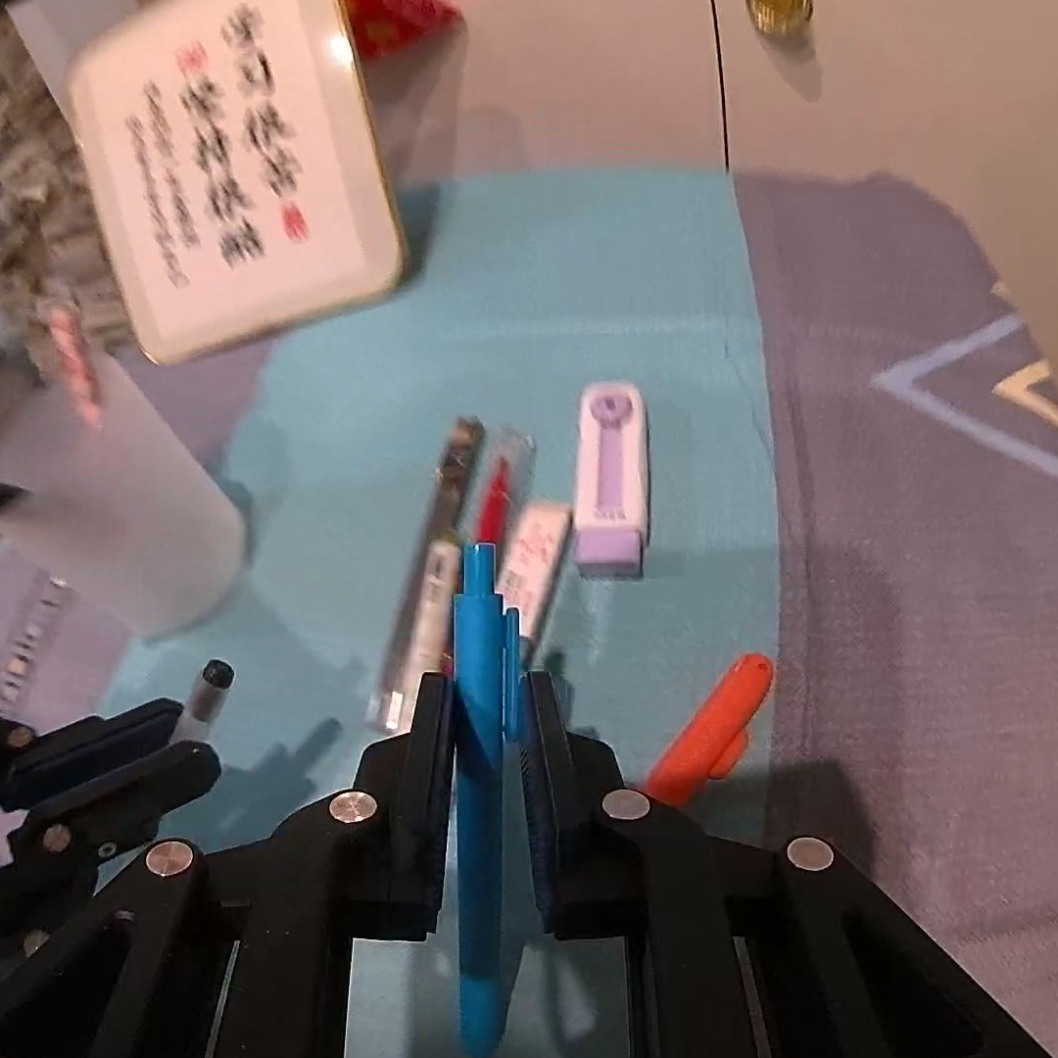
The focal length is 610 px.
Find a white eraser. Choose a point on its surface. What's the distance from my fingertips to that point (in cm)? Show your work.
Where the fingertips would meet: at (488, 700), depth ≈ 12.9 cm
White eraser: at (611, 419), depth ≈ 20.9 cm
Ahead = object depth - fingertip depth = 20.9 - 12.9 = 8.0 cm
Right of the fingertips ≈ 4.4 cm
Down from the fingertips ≈ -7.7 cm
Straight-line distance = √(ahead² + right² + down²) = √(8.0² + 4.4² + (-7.7)²) = 11.9 cm
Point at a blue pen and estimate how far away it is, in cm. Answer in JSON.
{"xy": [480, 618], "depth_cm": 11.6}
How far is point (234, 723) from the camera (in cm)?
19.5
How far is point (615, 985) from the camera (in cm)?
12.4
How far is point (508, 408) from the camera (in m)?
0.246
